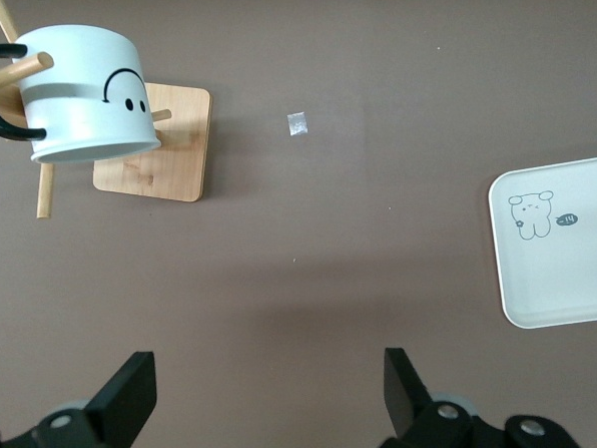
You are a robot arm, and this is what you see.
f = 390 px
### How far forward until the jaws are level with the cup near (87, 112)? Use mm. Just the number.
121

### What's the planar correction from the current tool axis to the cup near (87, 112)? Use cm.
left 13.9 / up 12.3

